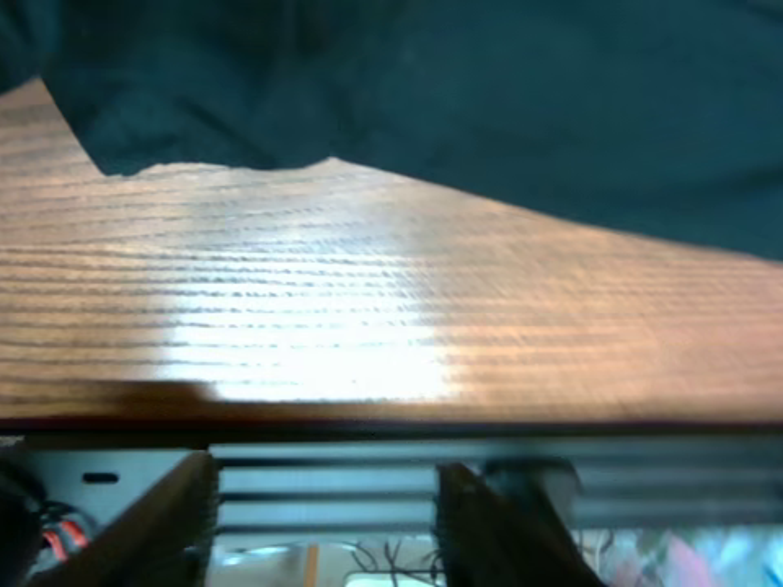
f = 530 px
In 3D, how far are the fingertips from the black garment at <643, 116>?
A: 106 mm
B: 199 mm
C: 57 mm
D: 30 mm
B: 199 mm

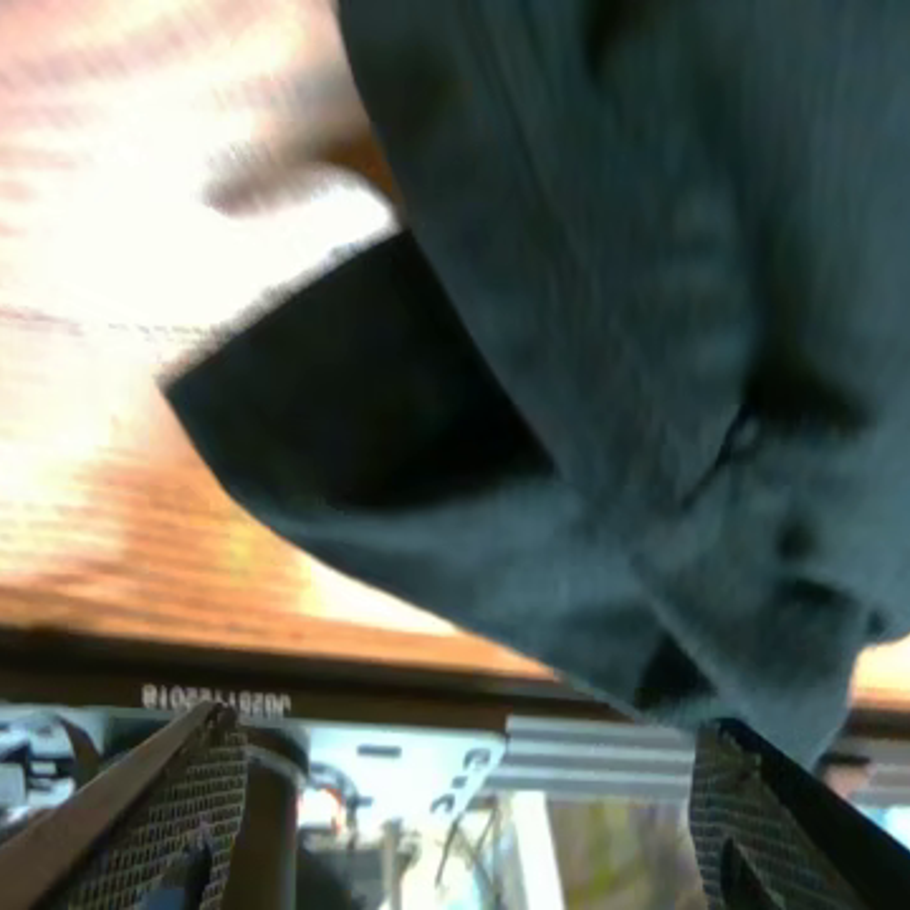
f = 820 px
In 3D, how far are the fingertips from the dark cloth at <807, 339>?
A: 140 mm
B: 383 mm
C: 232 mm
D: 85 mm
A: 140 mm

